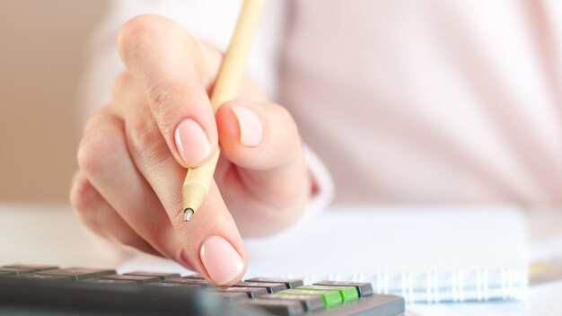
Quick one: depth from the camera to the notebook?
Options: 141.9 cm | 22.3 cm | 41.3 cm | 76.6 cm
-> 41.3 cm
